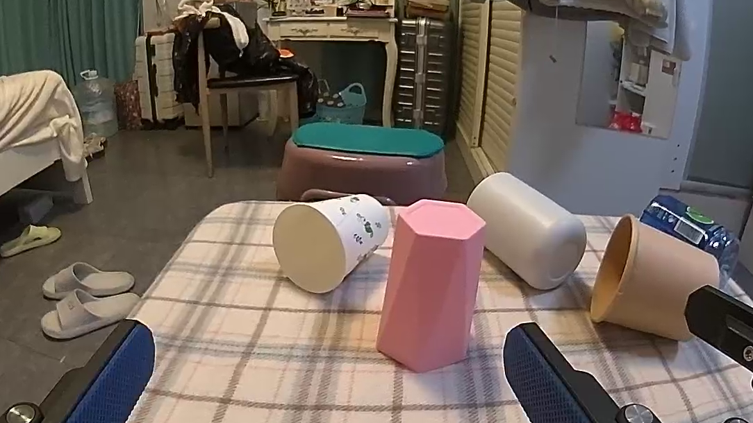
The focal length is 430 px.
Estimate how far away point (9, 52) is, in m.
2.52
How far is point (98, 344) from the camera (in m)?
0.94
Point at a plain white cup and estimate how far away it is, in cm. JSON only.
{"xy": [528, 227], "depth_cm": 31.7}
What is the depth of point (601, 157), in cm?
117.7
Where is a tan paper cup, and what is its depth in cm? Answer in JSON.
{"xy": [654, 278], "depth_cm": 23.1}
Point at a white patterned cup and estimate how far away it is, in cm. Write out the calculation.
Location: (328, 241)
Edge pixels: (327, 199), (338, 285)
Size in the image = sqrt((338 - 327)^2 + (285 - 199)^2) = 87 px
Real size ≈ 6.5 cm
Distance = focal length * real size / size in the image = 430 * 6.5 / 87 = 32.1 cm
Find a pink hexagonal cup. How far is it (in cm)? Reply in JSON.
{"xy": [430, 284], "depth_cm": 23.5}
